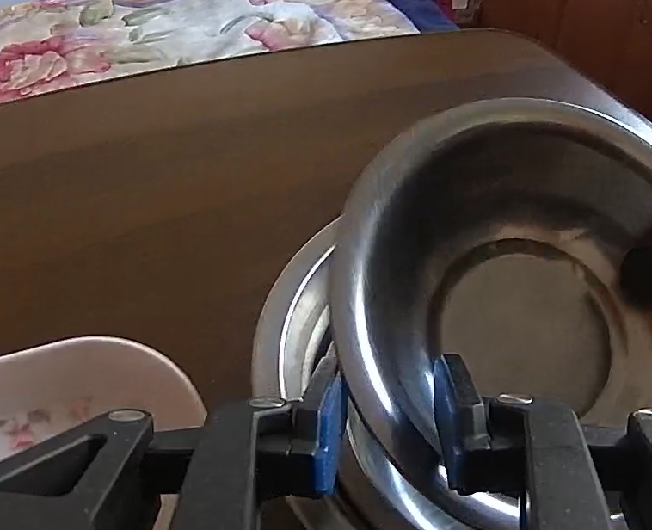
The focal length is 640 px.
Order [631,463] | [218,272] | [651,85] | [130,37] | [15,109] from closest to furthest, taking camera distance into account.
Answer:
1. [631,463]
2. [218,272]
3. [15,109]
4. [130,37]
5. [651,85]

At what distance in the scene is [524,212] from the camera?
0.644ft

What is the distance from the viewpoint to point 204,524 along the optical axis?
0.070 m

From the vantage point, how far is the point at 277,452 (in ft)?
0.328

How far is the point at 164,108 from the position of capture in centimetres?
38.5

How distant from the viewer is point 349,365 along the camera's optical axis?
14.3 cm

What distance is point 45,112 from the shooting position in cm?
37.9

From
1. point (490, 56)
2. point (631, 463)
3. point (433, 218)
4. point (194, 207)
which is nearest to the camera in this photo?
point (631, 463)

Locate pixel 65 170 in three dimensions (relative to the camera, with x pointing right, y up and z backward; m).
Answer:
(-0.147, 0.050, -0.335)

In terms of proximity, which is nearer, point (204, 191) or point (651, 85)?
point (204, 191)

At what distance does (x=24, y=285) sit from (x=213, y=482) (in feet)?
0.759

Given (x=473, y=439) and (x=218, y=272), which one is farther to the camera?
(x=218, y=272)

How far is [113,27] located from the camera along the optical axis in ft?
3.691

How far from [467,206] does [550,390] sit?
6.2cm

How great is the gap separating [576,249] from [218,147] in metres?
0.223

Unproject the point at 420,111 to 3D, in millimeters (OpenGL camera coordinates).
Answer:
(60, 98, -400)

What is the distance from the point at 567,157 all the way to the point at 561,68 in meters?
0.326

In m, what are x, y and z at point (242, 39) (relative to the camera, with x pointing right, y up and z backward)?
(-0.156, 0.404, -1.101)

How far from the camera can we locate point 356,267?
0.158m

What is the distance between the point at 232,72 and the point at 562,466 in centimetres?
39.0

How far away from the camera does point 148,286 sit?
27.8 cm

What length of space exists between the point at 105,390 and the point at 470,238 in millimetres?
135
